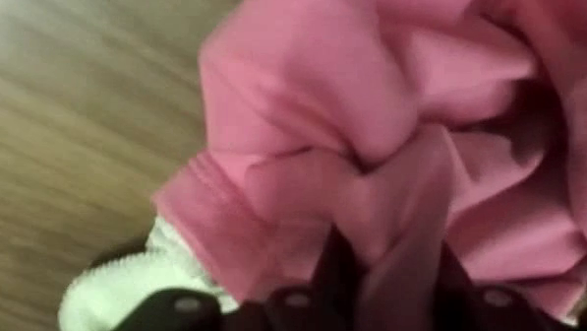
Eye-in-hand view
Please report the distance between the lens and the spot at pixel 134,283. 9.1 in.
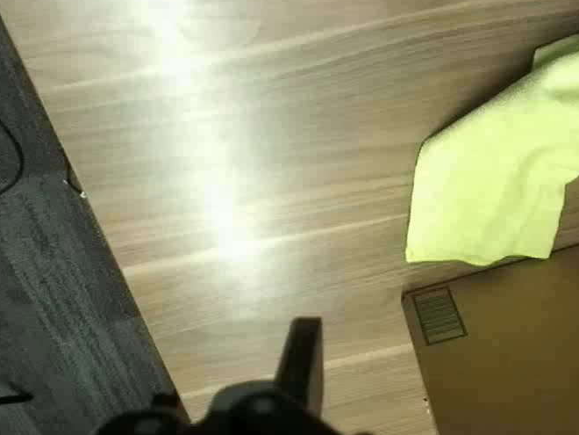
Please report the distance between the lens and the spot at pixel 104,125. 21.5 in.
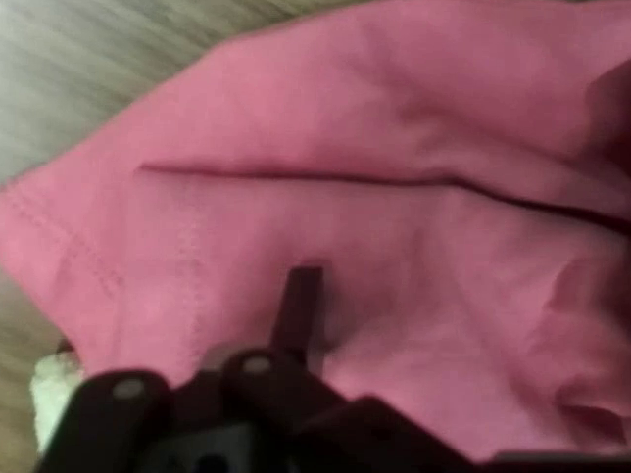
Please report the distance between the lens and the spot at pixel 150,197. 6.6 in.
